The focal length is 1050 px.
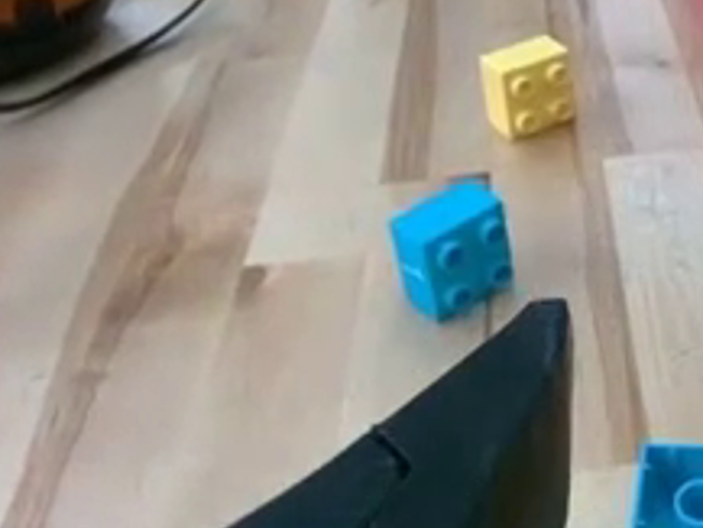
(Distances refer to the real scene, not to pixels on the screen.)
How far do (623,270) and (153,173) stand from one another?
0.205 m

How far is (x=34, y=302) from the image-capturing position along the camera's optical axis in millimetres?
397

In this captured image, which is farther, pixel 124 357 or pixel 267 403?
pixel 124 357

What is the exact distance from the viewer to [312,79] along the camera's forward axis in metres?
0.499

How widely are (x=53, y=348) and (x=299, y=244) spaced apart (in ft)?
0.274

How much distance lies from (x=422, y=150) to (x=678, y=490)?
0.216 m

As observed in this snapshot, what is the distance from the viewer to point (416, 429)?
78mm

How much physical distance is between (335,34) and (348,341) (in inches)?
9.31

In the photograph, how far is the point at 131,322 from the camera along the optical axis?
0.376m

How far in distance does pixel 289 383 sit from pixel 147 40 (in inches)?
11.03

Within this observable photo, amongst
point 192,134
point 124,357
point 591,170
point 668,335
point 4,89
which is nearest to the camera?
point 668,335

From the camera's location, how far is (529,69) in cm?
41.0

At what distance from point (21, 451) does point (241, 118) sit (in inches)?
7.38

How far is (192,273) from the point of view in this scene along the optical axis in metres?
0.392

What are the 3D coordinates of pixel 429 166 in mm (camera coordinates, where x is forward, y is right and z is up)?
(419, 31, 38)

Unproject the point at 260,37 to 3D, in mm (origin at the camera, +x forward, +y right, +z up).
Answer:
(546, -44, 114)

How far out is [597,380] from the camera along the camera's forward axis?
304 millimetres

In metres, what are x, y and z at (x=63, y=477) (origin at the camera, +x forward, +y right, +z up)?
(0.325, -0.075, -0.057)

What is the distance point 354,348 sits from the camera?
340mm

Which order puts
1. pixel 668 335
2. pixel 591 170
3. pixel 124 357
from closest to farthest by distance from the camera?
1. pixel 668 335
2. pixel 124 357
3. pixel 591 170

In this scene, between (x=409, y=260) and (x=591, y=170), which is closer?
(x=409, y=260)

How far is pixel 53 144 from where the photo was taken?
0.493 meters
